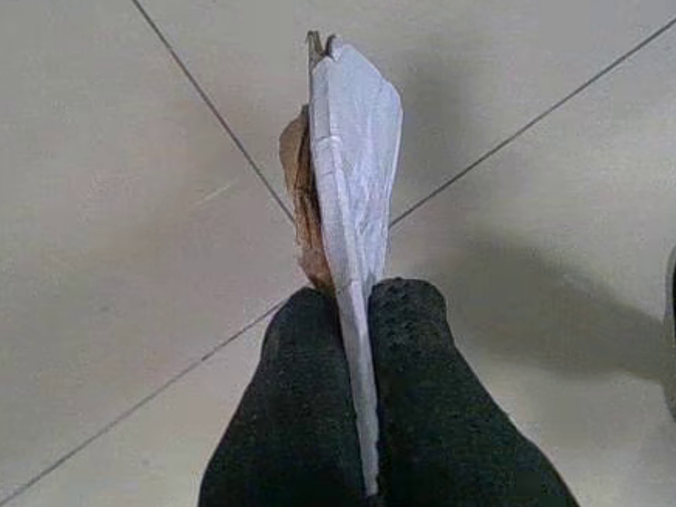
1. Point column 650, row 365 to point column 589, row 312, how far? Measure in m.
Approx. 0.075 m.
2. i need the depth for point column 210, row 109
Measure in m.
Approx. 0.632 m.
3. How far is it from point column 611, row 141 over to point column 210, row 109? Measure in m.
Approx. 0.389 m.
4. Check whether the distance from the camera to point column 611, row 141 exceeds 0.3 m. True or false?
True.
5. How far away does point column 650, row 365 sit from the point where this was shot? Measure in m.
Approx. 0.614 m.
6. Who's closer to the camera, point column 589, row 312 or point column 389, row 492?
Point column 389, row 492.
7. Depth reading at point column 383, row 455? Measure in m.
Approx. 0.066 m.
